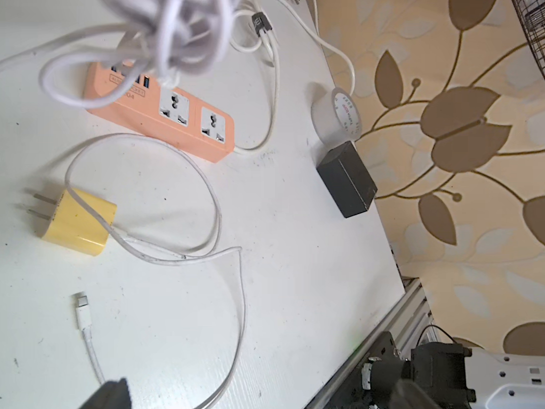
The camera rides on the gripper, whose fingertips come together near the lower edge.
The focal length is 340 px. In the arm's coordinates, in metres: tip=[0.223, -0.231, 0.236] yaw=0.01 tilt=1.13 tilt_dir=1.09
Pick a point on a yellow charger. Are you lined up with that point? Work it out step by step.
Yellow charger: at (77, 222)
Where the gripper would land if lowered vertically: (42, 390)
Error right in the image ≈ -0.011 m (measured in the arm's xy plane; from this camera angle, the point appears right of the landing spot)
Error up in the image ≈ 0.109 m
Image right, in the arm's axes = (cos(yaw), sin(yaw)) = (cos(0.01), sin(0.01)) = (1.000, 0.010)
Image up, in the arm's axes = (-sin(yaw), cos(yaw)) = (-0.010, 1.000)
Move = error right * image right + error up * image up = -0.011 * (1.000, 0.010) + 0.109 * (-0.010, 1.000) = (-0.012, 0.109) m
Target = tip + move = (0.223, -0.231) + (-0.012, 0.109) = (0.211, -0.122) m
Length of the move = sqrt((-0.012)^2 + 0.109^2) = 0.110 m
Lined up (within 0.02 m)? 0.110 >= 0.02, so no
